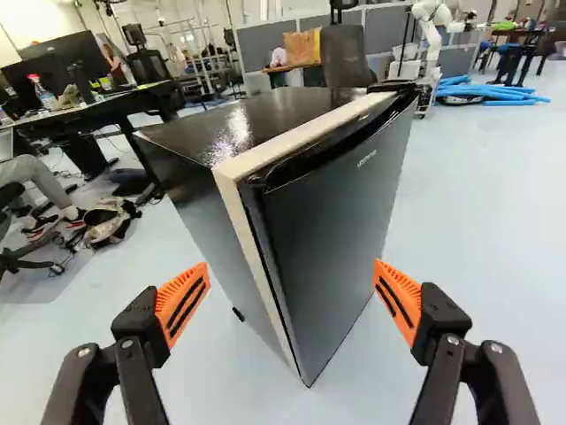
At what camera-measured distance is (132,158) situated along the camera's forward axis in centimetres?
288.8

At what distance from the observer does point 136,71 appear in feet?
6.567

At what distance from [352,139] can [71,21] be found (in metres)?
7.446

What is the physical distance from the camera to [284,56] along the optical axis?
2616 millimetres

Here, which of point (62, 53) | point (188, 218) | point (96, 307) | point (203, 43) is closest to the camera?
point (188, 218)

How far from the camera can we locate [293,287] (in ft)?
1.142

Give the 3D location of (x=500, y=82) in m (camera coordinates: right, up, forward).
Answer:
(3.235, 2.157, 3.143)

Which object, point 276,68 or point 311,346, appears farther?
point 276,68

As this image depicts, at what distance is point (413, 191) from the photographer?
1.550 m

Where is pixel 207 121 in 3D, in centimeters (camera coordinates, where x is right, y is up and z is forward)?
(-17.0, 20.1, 42.2)

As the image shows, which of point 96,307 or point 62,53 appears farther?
point 62,53

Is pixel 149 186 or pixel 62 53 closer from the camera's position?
pixel 62 53

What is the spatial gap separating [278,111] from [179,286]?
0.394m

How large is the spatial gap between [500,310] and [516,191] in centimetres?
106.0

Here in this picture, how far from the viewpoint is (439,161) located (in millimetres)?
1845

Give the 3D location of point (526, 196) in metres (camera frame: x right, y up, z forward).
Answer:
(1.570, 0.171, 1.365)

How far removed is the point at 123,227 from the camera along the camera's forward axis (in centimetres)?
158.4

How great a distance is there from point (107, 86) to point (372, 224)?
7.587ft

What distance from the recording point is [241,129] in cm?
35.8

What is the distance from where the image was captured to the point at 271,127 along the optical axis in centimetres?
35.1

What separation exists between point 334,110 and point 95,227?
70.95 inches

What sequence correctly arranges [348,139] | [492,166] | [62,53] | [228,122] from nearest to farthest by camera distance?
1. [348,139]
2. [228,122]
3. [62,53]
4. [492,166]

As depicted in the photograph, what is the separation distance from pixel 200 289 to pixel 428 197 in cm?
168.9
